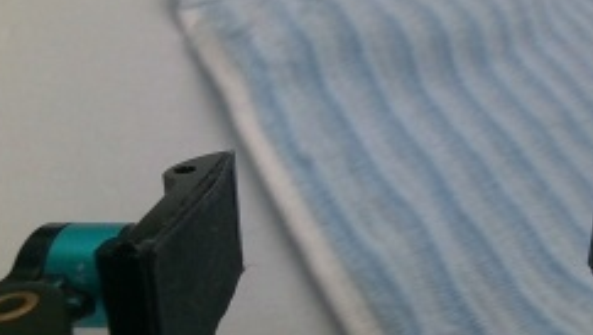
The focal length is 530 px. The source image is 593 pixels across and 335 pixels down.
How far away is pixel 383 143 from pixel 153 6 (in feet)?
0.295

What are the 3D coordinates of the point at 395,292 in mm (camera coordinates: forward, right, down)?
(139, 27, 33)

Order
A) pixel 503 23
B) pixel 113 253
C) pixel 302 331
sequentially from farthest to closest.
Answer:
pixel 503 23, pixel 302 331, pixel 113 253

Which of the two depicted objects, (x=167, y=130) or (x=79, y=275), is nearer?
(x=79, y=275)

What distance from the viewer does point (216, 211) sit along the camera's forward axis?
0.091 m

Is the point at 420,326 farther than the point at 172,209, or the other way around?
the point at 420,326

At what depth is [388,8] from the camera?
0.717 ft

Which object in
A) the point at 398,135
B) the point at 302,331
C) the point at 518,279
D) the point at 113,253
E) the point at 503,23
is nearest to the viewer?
the point at 113,253

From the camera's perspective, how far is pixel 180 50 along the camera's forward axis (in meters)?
0.176

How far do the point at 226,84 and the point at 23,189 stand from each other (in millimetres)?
64

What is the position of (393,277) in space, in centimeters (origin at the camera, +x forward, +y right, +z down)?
(14.2, 2.6, 3.0)

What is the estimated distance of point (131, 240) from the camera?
71 millimetres

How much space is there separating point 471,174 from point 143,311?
12.8 cm

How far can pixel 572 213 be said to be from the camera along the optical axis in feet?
0.560

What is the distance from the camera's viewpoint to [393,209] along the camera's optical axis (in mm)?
156

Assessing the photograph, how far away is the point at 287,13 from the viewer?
0.656 feet

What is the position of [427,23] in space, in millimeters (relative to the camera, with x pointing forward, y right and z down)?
(219, 56, -61)

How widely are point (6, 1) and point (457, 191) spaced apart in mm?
150

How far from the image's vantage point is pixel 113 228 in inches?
3.26

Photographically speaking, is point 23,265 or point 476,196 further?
point 476,196

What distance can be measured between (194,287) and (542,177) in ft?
0.464

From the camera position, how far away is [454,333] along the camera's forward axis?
0.444ft

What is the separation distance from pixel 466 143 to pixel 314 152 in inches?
2.23
